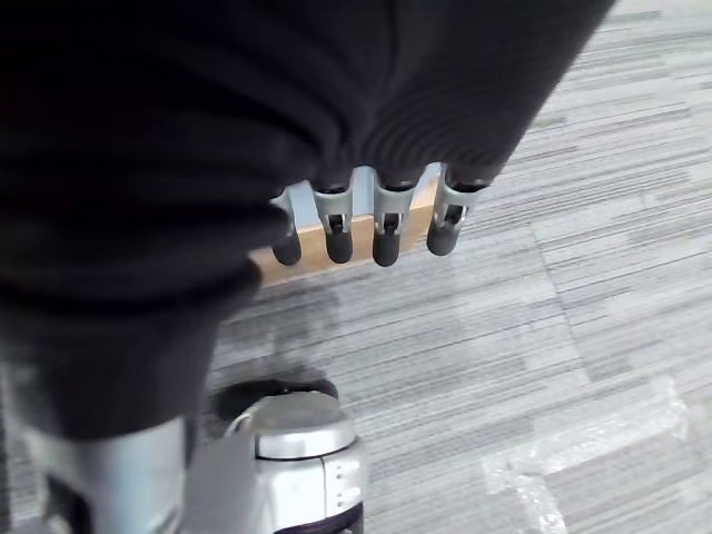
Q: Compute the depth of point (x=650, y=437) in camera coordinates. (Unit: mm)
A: Roughly 529 mm.
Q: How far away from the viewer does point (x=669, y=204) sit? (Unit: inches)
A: Roughly 23.0 in.
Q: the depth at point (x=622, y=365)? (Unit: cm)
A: Roughly 54.9 cm.
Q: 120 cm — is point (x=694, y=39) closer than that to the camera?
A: Yes.
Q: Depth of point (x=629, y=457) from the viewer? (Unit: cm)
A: Roughly 52.6 cm.
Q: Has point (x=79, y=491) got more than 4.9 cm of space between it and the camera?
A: Yes.
